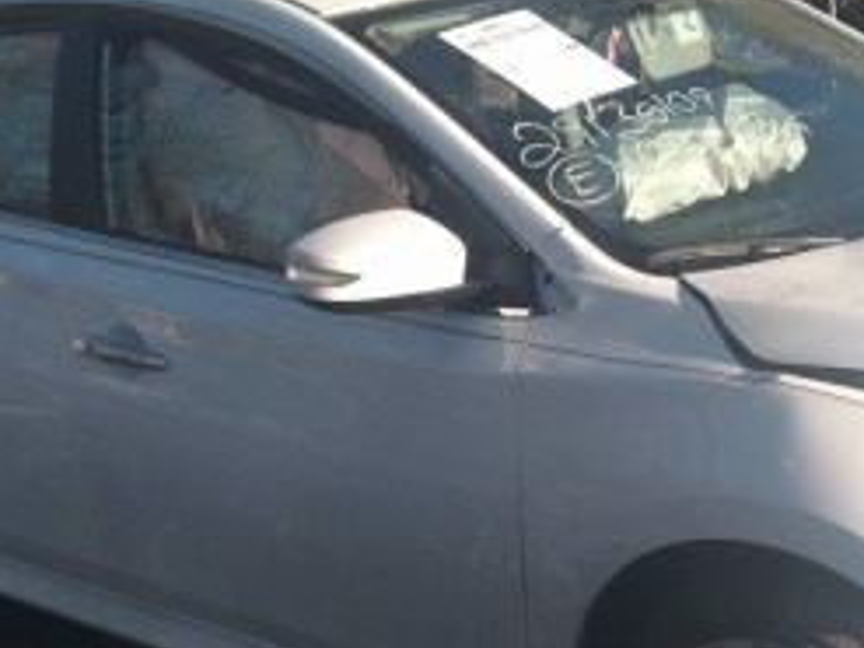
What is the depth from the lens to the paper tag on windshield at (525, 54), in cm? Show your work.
Opposite edges: (440, 34), (635, 83)
True span parallel to the image plane ≈ 40.4 cm
Span in pixels = √((635 - 440)² + (83 - 34)²) = 201 px
Focal length ≈ 1740 px
Distance = focal length · true span / span in pixels = 1740 · 40.4 / 201 = 349.7 cm
